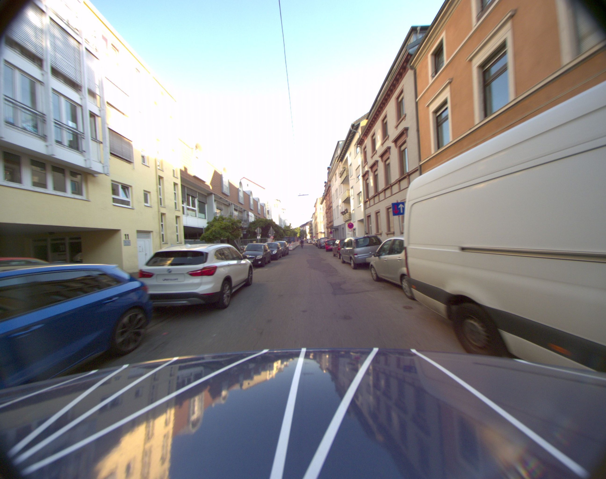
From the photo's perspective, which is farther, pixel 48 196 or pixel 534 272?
pixel 48 196

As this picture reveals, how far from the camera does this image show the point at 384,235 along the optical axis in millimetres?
16418

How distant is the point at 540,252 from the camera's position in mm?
1733

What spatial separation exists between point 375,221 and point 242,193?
2690cm

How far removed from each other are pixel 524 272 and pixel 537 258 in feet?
0.57

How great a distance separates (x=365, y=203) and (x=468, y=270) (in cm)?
1899

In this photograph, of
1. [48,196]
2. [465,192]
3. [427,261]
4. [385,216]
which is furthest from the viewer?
[385,216]

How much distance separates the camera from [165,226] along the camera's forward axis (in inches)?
648

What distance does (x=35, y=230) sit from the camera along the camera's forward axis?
9.40 meters

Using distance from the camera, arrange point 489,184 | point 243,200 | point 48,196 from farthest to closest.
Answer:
point 243,200 → point 48,196 → point 489,184

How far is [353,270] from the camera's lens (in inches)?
411

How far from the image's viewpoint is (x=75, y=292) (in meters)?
3.35

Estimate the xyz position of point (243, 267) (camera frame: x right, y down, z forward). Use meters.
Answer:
(-2.03, 0.88, 7.19)

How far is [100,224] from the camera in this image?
11147 millimetres

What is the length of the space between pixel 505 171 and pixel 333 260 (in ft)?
45.9

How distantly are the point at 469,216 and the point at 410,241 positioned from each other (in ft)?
4.21

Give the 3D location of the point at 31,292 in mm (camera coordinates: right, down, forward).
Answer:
(-2968, 545, 2321)

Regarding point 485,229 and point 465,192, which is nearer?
point 485,229

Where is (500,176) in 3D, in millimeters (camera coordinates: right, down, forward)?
(1920, -634, 2085)

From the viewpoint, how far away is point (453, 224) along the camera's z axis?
2668 millimetres

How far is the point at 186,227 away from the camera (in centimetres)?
2274

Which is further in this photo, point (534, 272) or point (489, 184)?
point (489, 184)

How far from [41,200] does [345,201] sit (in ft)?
89.5
